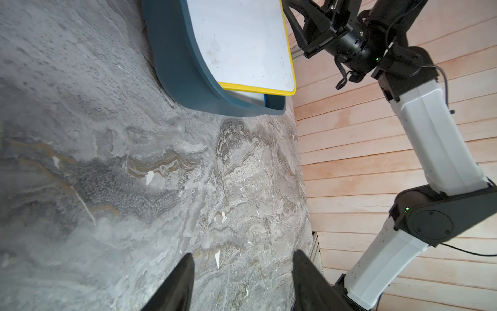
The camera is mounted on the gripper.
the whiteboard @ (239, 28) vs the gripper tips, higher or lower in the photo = higher
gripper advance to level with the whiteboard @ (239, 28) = 184 mm
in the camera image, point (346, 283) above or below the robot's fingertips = below
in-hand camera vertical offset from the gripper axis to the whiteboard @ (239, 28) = up by 124 mm
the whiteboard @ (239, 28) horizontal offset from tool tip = left by 6 mm
